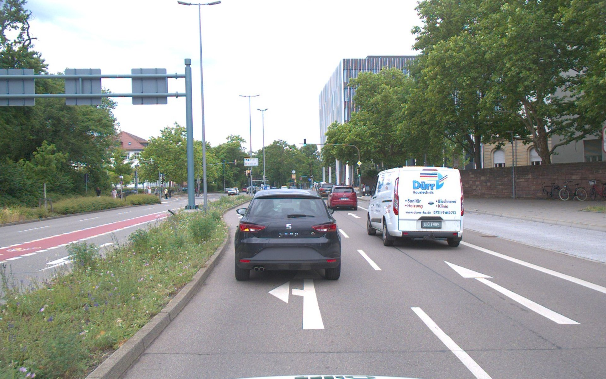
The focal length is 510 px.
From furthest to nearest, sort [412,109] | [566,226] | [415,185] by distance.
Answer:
[412,109] → [566,226] → [415,185]

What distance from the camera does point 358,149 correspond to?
209ft

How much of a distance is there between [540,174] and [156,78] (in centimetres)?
2482

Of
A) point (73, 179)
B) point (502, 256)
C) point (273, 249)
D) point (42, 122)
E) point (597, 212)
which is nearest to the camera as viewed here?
point (273, 249)

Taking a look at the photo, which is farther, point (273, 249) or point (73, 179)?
point (73, 179)

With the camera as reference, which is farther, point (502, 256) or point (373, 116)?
point (373, 116)

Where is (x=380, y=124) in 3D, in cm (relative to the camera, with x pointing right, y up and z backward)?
(897, 735, -6325)

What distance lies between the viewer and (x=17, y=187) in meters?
39.4

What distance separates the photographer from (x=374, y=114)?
68511 millimetres

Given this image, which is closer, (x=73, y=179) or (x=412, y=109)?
(x=412, y=109)

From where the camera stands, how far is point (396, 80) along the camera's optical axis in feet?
218

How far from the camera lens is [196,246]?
1145 cm

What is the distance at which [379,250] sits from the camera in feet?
40.7

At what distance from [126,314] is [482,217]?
807 inches

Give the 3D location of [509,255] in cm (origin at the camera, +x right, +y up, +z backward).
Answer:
(460, -149, -1160)

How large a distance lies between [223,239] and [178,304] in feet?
22.1

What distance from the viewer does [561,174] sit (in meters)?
32.0

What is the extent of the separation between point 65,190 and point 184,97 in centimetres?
2920

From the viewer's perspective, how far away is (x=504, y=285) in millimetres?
7951

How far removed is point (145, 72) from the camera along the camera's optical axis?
26.2 m

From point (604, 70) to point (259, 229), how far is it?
67.1 ft

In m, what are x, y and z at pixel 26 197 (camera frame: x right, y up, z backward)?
(-22.77, -0.83, -41.28)

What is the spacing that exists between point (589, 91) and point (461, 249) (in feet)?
51.1
